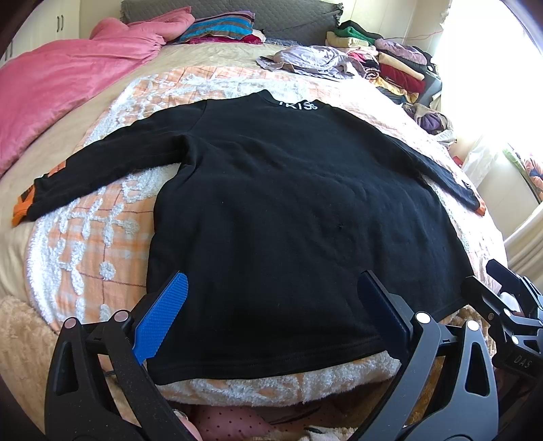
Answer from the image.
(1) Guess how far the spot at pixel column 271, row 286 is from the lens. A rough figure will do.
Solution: approx. 0.16 m
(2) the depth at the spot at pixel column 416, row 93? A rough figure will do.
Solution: approx. 1.32 m
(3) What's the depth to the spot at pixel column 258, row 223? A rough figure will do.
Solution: approx. 0.19 m
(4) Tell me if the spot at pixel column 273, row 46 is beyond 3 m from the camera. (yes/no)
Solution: no
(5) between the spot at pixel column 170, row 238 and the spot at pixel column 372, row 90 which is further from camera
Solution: the spot at pixel column 372, row 90
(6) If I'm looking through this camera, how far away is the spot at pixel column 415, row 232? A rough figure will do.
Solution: approx. 0.23 m
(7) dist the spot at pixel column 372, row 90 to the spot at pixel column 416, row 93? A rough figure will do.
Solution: approx. 1.13 m
